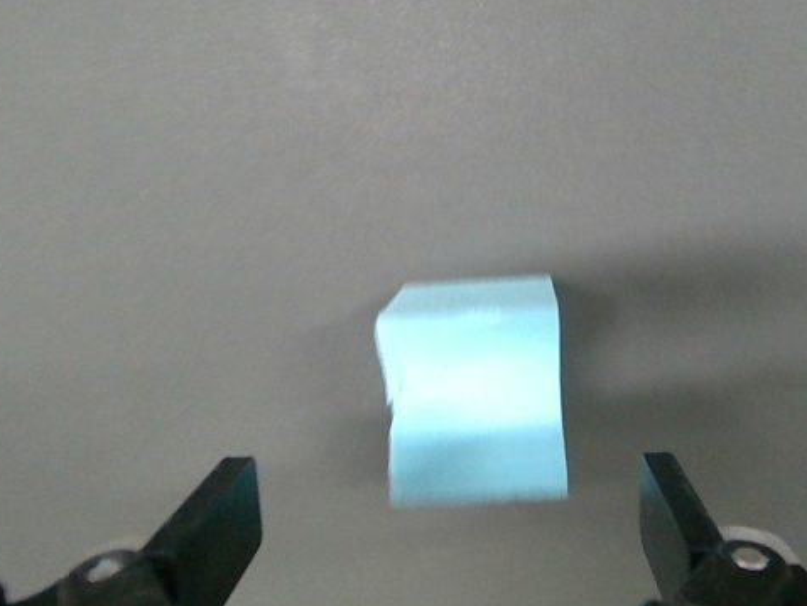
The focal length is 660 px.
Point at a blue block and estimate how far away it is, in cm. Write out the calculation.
Location: (475, 392)
Opposite edges: (385, 396), (562, 386)
Size in the image = √((562 - 385)² + (396 - 386)²) = 177 px
Real size ≈ 5.7 cm
Distance = focal length × real size / size in the image = 660 × 5.7 / 177 = 21.3 cm
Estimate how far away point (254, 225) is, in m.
0.262
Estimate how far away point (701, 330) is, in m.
0.261
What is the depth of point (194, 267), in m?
0.265
